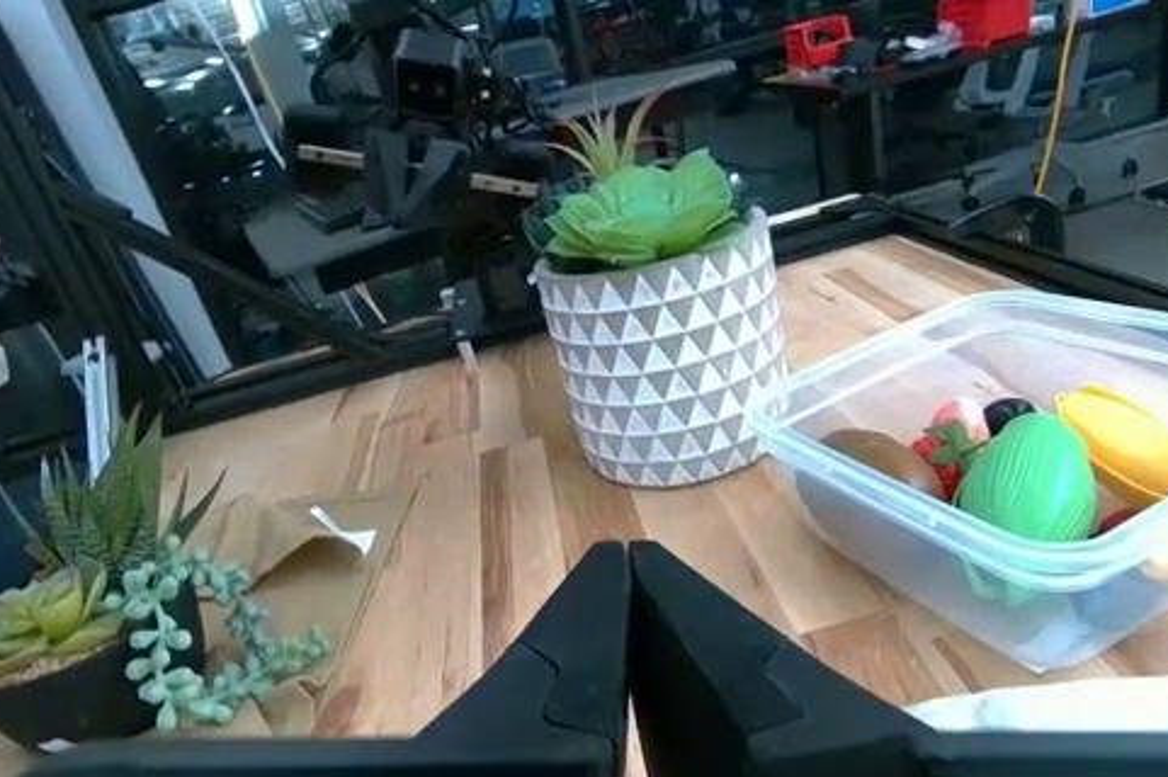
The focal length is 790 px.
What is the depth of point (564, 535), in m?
0.423
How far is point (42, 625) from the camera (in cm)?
32.4
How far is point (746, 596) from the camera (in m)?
0.344
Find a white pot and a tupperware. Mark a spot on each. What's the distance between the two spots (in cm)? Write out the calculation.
White pot: pixel (666, 329), depth ≈ 39.3 cm
Tupperware: pixel (1047, 598), depth ≈ 24.0 cm
Gap across the image ≈ 14.2 cm
Depth gap = 39.3 − 24.0 = 15.3 cm
Straight-line distance = √(gap across the image² + depth gap²) = √(14.2² + 15.3²) = 20.9 cm
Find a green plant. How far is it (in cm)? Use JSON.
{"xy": [44, 620], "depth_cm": 32.4}
